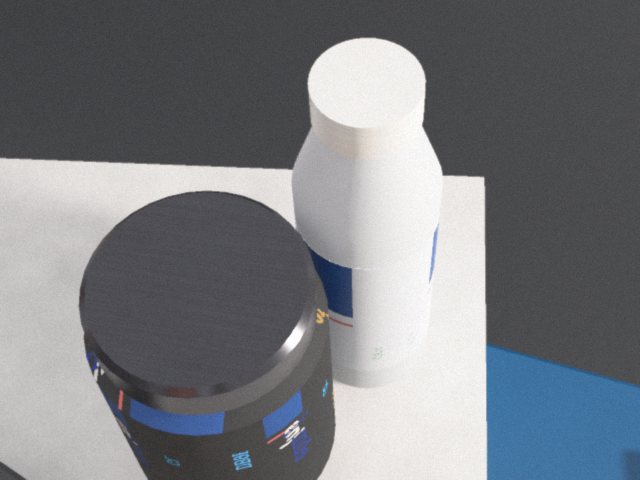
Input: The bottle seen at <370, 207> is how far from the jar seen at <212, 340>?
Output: 2.2 inches.
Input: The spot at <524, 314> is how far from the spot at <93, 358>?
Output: 28.6 inches.
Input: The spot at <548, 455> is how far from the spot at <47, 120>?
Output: 28.0 inches.
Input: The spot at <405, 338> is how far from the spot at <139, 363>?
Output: 4.4 inches.
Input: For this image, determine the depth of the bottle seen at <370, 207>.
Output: 11.3 inches.
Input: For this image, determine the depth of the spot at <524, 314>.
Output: 38.3 inches.
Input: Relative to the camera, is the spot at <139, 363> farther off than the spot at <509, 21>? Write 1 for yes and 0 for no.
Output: 0
